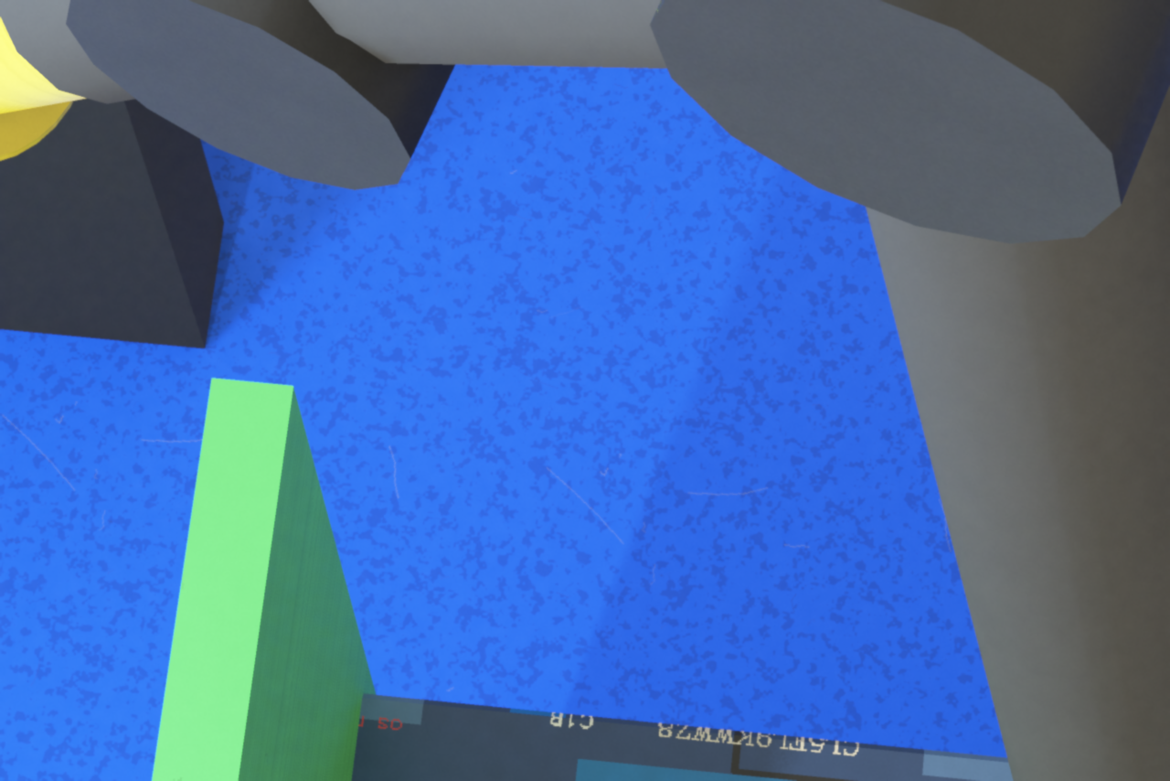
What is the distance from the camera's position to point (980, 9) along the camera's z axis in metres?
0.471

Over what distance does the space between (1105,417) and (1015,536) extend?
0.191 ft

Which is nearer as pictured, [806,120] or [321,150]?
[806,120]

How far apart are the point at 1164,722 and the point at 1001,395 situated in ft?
0.600

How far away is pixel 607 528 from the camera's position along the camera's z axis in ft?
6.231

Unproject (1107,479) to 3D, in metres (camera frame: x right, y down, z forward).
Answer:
(0.091, 0.016, 0.646)

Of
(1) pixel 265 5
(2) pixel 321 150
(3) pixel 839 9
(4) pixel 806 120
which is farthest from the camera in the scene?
(2) pixel 321 150

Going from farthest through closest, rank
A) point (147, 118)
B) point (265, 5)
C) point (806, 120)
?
1. point (147, 118)
2. point (265, 5)
3. point (806, 120)

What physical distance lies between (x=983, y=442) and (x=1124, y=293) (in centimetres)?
6.0

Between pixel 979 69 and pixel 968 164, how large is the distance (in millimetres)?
30

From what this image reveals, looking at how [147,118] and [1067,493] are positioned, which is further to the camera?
[147,118]

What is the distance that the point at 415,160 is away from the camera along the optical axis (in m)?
1.969

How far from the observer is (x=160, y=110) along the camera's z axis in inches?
27.33

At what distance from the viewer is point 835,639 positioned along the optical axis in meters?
1.877

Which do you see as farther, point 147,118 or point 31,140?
point 147,118

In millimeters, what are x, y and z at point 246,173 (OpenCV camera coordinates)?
(-181, -116, 1968)

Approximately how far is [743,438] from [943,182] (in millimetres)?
1401

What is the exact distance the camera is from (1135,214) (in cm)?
56.2

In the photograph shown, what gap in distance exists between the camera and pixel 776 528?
189.8 cm

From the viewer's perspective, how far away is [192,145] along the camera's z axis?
1.827 metres

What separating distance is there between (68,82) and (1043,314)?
8.89 inches

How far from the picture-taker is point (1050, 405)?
0.613 metres

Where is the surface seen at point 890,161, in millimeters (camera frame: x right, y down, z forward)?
(43, -32, 515)
